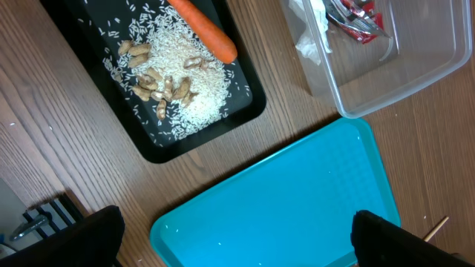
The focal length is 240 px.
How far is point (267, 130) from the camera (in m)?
0.385
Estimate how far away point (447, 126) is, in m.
0.444
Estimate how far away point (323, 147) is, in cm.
40.8
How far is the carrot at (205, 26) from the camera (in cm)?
28.8
